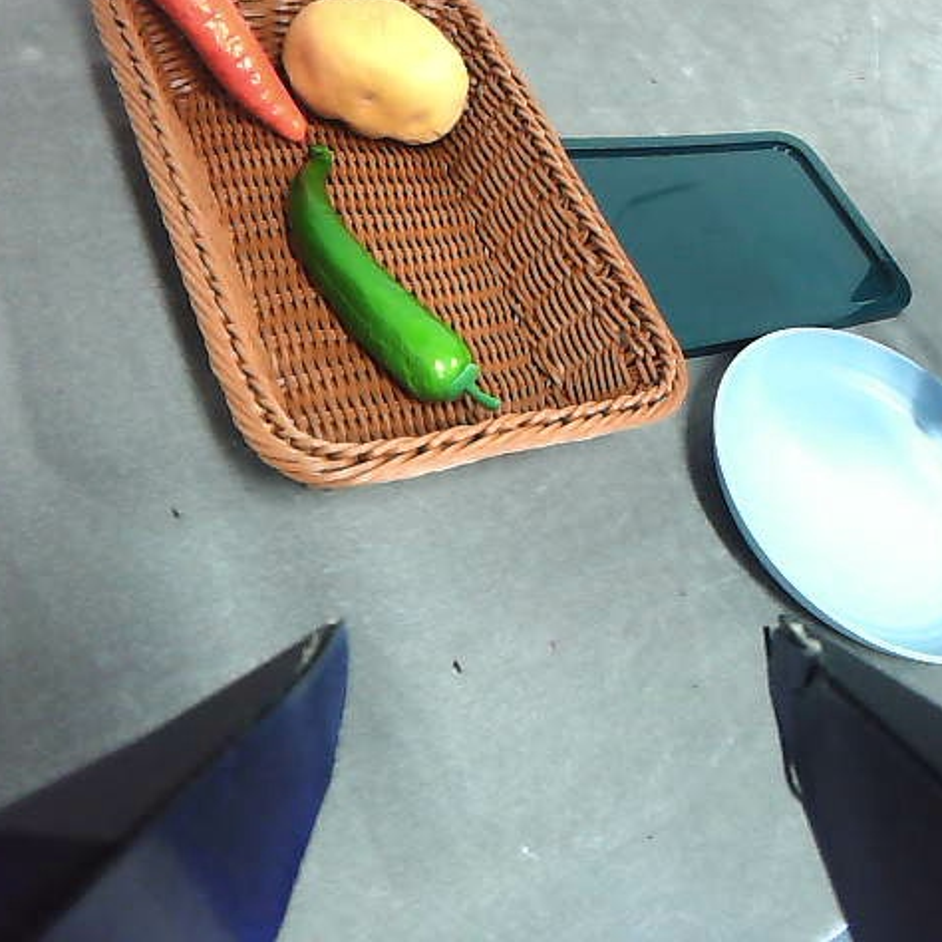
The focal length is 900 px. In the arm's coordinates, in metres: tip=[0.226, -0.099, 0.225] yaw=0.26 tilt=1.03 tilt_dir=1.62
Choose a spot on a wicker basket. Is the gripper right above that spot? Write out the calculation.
Wicker basket: at (269, 416)
Spot straight below the gripper: (347, 920)
Offset right in the image: about -0.057 m
Offset up in the image: about 0.143 m
Image right, in the arm's axes = (cos(yaw), sin(yaw)) = (cos(0.26), sin(0.26)) = (0.966, 0.257)
Image up, in the arm's axes = (-sin(yaw), cos(yaw)) = (-0.257, 0.966)
Move = offset right * image right + offset up * image up = -0.057 * (0.966, 0.257) + 0.143 * (-0.257, 0.966) = (-0.092, 0.123) m
Goal = tip + move = (0.226, -0.099) + (-0.092, 0.123) = (0.134, 0.024) m
Distance to move = sqrt((-0.092)^2 + 0.123^2) = 0.154 m
Lined up (within 0.02 m)? 0.154 >= 0.02, so no
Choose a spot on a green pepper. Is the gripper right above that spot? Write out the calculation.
Green pepper: at (380, 299)
Spot straight below the gripper: (347, 920)
Offset right in the image: about -0.026 m (as if seen from straight overhead; perspective puts the point's pixel right of the landing spot)
Offset up in the image: about 0.232 m
Image right, in the arm's axes = (cos(yaw), sin(yaw)) = (cos(0.26), sin(0.26)) = (0.966, 0.257)
Image up, in the arm's axes = (-sin(yaw), cos(yaw)) = (-0.257, 0.966)
Move = offset right * image right + offset up * image up = -0.026 * (0.966, 0.257) + 0.232 * (-0.257, 0.966) = (-0.085, 0.217) m
Goal = tip + move = (0.226, -0.099) + (-0.085, 0.217) = (0.141, 0.118) m
Distance to move = sqrt((-0.085)^2 + 0.217^2) = 0.233 m
Lined up (within 0.02 m)? 0.233 >= 0.02, so no
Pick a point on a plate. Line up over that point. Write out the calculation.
Plate: at (863, 505)
Spot straight below the gripper: (347, 920)
Offset right in the image: about 0.246 m
Offset up in the image: about 0.216 m
Image right, in the arm's axes = (cos(yaw), sin(yaw)) = (cos(0.26), sin(0.26)) = (0.966, 0.257)
Image up, in the arm's axes = (-sin(yaw), cos(yaw)) = (-0.257, 0.966)
Move = offset right * image right + offset up * image up = 0.246 * (0.966, 0.257) + 0.216 * (-0.257, 0.966) = (0.182, 0.272) m
Goal = tip + move = (0.226, -0.099) + (0.182, 0.272) = (0.408, 0.173) m
Distance to move = sqrt(0.182^2 + 0.272^2) = 0.327 m
Lined up to begin with (within 0.02 m)? 0.327 >= 0.02, so no
